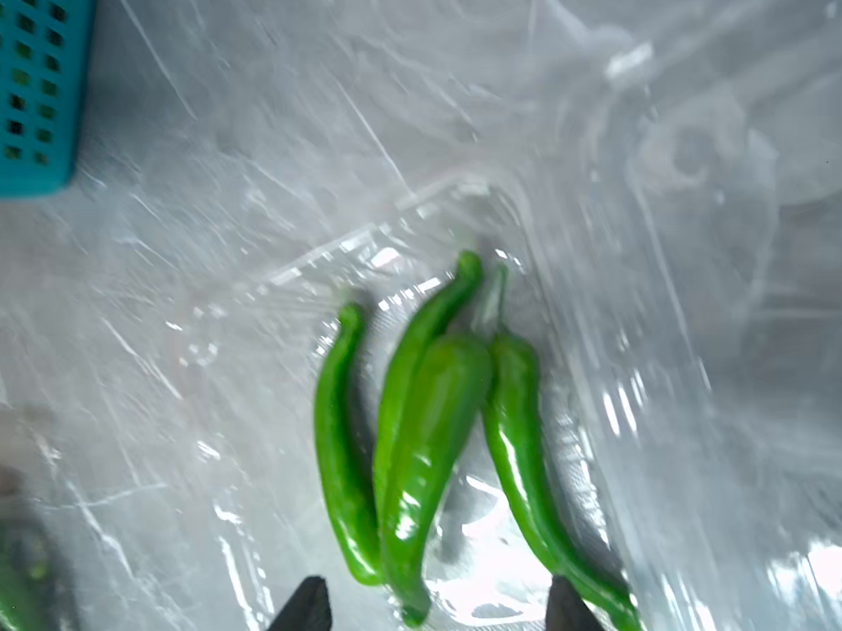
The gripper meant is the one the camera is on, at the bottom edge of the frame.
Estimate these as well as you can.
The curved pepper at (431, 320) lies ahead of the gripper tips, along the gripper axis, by 0.08 m.
